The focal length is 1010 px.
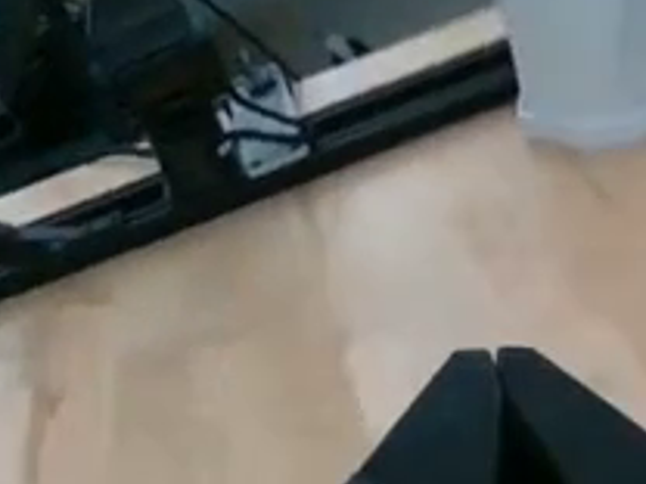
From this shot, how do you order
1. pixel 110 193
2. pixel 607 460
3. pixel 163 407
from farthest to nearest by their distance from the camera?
1. pixel 110 193
2. pixel 163 407
3. pixel 607 460

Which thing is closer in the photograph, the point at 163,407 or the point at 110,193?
the point at 163,407

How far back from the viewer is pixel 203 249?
0.738 metres

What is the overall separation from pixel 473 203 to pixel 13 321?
0.343m

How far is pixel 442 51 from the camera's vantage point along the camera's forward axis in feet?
2.834

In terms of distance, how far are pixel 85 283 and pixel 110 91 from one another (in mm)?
146

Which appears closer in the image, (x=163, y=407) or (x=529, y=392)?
(x=529, y=392)

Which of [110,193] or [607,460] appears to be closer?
[607,460]

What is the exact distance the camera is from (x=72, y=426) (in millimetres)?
616

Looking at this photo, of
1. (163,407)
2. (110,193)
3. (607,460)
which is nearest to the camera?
(607,460)

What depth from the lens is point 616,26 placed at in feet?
1.979

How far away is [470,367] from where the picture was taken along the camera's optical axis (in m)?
0.099

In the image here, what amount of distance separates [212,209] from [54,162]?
90.92 inches

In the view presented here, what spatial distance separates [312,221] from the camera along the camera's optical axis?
714 mm

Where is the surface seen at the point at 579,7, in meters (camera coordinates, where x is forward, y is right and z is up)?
(0.598, 0.156, 0.142)

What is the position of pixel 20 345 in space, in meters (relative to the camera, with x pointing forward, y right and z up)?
(0.714, -0.208, -0.072)

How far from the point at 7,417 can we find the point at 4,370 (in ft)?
0.175

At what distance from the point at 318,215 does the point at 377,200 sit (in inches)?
1.75

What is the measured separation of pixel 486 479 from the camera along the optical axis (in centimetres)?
7.4

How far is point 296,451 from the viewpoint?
531 millimetres

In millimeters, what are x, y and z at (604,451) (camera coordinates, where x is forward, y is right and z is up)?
(78, 22, -16)

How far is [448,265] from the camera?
0.618 meters

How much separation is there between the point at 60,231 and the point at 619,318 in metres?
0.438
